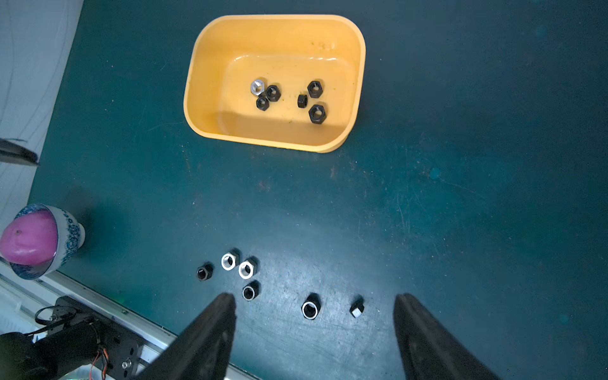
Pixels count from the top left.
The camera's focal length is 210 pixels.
Along the viewing direction, how far away is the spot at (243,278)?
That's 0.320 m.

Which is nearer to the camera, would you say: the spot at (98,15) or the spot at (432,291)?
The spot at (432,291) is in front.

Is distance camera to the spot at (107,207) smaller than 0.24 m?
No.

Work out how far the spot at (107,207) is from the spot at (324,104).
approx 0.437 m

How do the spot at (338,29) and the spot at (129,343) compare, which is closer to the camera?
That's the spot at (338,29).

What's the depth to the spot at (324,104)?
0.330 m.

